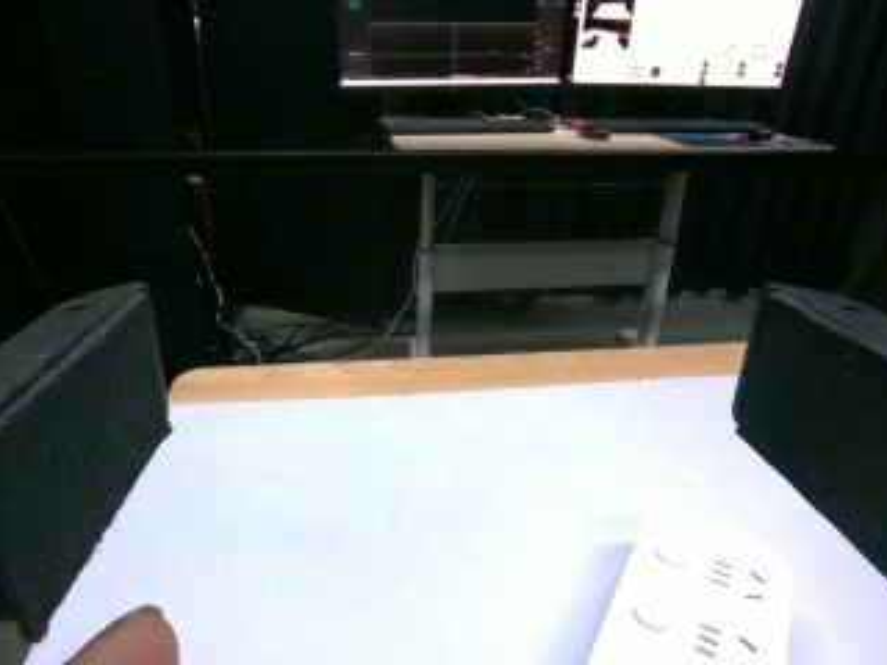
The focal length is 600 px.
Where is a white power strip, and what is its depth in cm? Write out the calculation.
Location: (699, 608)
Endpoints: (616, 592), (791, 592)
Size in the image = 791 - 616 = 175 px
Actual size ~ 8.2 cm
Distance from the camera = focal length * actual size / size in the image = 600 * 8.2 / 175 = 28.1 cm
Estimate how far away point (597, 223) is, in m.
2.443
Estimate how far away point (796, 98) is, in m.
2.321
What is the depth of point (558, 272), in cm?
205.7
